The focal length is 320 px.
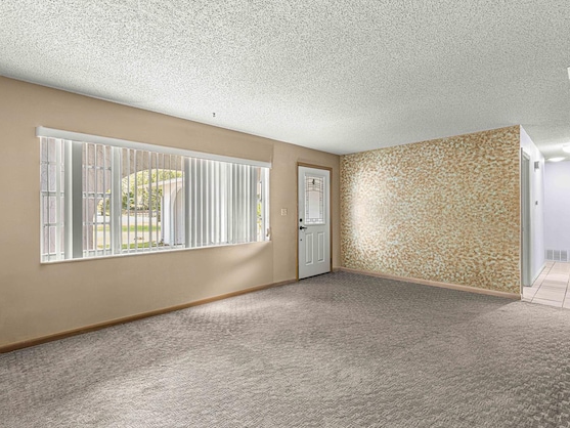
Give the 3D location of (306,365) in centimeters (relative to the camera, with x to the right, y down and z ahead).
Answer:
(18, 123, 257)

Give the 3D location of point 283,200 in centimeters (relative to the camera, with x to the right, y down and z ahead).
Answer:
(-1, -24, 558)

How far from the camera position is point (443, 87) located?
3.05m

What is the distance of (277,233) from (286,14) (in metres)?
3.84

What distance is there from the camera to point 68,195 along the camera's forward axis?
329 cm

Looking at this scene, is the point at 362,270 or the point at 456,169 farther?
the point at 362,270

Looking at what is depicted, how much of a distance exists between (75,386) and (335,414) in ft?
6.06

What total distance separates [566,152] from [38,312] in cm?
873

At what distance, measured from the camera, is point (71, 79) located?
2982 millimetres

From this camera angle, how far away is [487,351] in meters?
2.74

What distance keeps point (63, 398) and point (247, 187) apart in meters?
3.40

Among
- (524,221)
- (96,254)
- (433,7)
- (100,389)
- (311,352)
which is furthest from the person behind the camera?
(524,221)

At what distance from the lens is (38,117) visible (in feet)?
10.2

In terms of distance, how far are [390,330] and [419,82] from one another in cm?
249

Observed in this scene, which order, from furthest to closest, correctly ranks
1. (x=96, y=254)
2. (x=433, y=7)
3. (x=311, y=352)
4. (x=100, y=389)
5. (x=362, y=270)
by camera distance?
(x=362, y=270)
(x=96, y=254)
(x=311, y=352)
(x=100, y=389)
(x=433, y=7)

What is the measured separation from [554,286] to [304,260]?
165 inches

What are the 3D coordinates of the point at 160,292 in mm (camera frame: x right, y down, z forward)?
(-1543, 972, 3960)

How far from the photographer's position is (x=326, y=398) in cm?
211

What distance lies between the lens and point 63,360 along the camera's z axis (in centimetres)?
272

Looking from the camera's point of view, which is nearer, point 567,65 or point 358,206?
point 567,65

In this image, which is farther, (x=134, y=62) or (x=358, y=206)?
(x=358, y=206)

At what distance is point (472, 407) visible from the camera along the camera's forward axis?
1972mm

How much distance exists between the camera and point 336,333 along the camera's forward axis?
3234 millimetres
